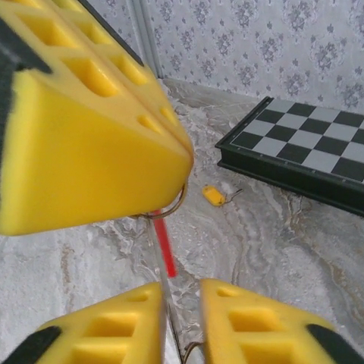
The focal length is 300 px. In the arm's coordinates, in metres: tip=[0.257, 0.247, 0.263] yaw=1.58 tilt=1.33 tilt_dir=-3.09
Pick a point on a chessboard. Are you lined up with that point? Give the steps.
Chessboard: at (330, 152)
Going straight down, the gripper lands at: (183, 294)
Error right in the picture ≈ 0.187 m
Error up in the picture ≈ 0.310 m
Picture right, in the arm's axes = (cos(yaw), sin(yaw)) = (cos(1.58), sin(1.58)) = (-0.009, 1.000)
Picture up, in the arm's axes = (-sin(yaw), cos(yaw)) = (-1.000, -0.009)
Move = error right × picture right + error up × picture up = 0.187 × (-0.009, 1.000) + 0.310 × (-1.000, -0.009) = (-0.312, 0.184) m
Goal = tip + move = (0.257, 0.247) + (-0.312, 0.184) = (-0.055, 0.431) m
Length of the move = √((-0.312)² + 0.184²) = 0.362 m
Lined up (within 0.02 m)? 0.362 ≥ 0.02, so no
